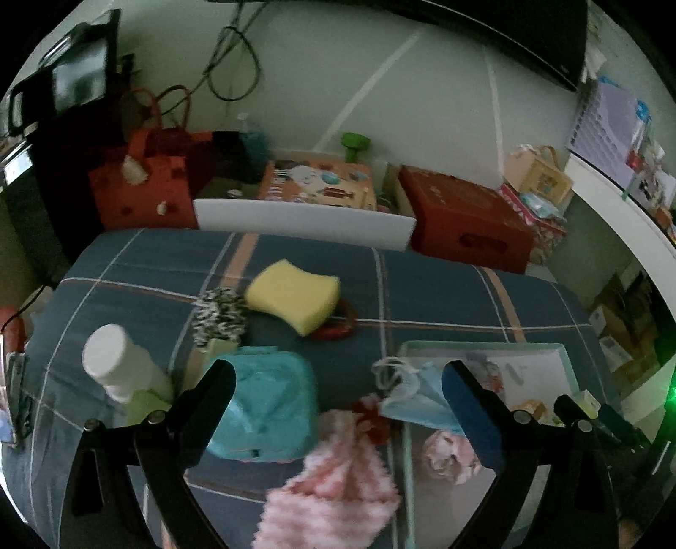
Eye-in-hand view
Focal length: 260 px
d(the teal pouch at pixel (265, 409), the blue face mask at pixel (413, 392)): 128 mm
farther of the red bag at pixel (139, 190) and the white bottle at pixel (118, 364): The red bag
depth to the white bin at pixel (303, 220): 431 mm
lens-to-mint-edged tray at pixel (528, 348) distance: 286 mm
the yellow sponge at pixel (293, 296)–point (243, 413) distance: 152 mm
